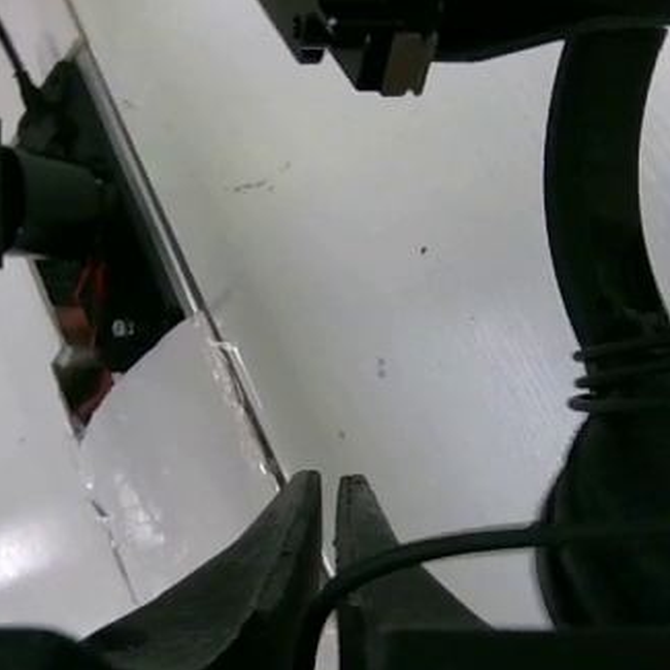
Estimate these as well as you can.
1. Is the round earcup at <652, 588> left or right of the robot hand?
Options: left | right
right
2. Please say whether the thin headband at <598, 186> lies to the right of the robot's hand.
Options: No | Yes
Yes
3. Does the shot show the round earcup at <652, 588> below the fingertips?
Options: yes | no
yes
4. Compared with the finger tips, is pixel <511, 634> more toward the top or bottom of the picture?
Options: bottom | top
bottom
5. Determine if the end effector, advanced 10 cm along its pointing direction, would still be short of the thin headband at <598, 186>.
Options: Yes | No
No
